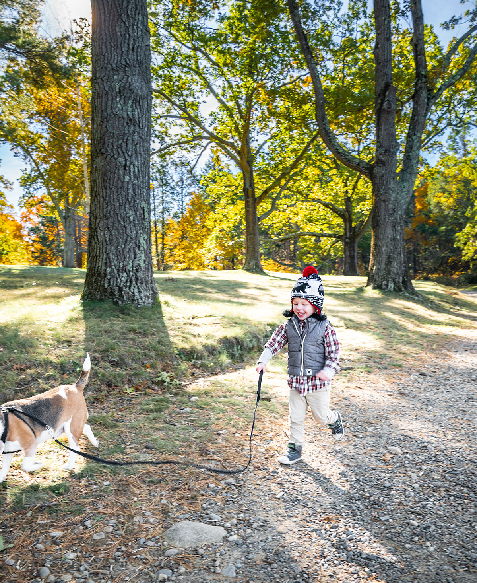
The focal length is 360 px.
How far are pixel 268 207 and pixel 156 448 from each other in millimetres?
22851

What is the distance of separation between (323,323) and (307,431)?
4.43ft

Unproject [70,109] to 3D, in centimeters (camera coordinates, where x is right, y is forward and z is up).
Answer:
(-935, 1998, 1008)

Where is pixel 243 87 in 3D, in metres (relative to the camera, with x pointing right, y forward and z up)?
(0.21, 16.62, 9.43)

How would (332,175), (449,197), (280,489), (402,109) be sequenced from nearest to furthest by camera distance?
1. (280,489)
2. (402,109)
3. (332,175)
4. (449,197)

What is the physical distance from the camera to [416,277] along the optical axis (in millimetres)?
38938

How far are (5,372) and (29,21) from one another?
9.92 meters

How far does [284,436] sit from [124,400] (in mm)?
1983

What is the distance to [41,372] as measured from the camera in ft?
14.2

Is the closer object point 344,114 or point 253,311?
point 253,311

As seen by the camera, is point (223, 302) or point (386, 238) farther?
point (386, 238)

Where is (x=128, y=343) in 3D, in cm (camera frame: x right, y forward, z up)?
(-159, 523, -76)

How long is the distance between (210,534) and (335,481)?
3.86 ft

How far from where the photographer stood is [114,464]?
10.1 ft

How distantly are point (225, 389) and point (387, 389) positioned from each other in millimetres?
2326

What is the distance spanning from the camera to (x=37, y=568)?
6.84 feet

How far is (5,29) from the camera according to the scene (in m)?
8.80

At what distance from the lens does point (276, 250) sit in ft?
134

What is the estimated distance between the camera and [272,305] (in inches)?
362

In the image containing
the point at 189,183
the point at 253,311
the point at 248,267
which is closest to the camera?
the point at 253,311

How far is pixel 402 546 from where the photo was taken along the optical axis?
7.32ft

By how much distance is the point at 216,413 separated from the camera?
4246 mm

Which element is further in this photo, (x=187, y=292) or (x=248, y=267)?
(x=248, y=267)
